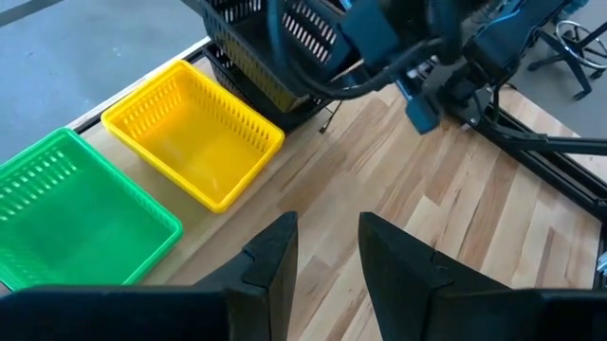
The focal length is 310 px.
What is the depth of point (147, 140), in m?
0.365
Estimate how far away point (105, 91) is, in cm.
136.1
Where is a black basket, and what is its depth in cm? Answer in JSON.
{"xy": [230, 77], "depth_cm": 40.4}
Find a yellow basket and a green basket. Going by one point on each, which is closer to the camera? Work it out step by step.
Yellow basket: pixel (201, 136), depth ≈ 38.3 cm
Green basket: pixel (89, 231), depth ≈ 31.8 cm
Comparison: 31.8 < 38.3
Closer to the camera: green basket
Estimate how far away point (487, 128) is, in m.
0.581
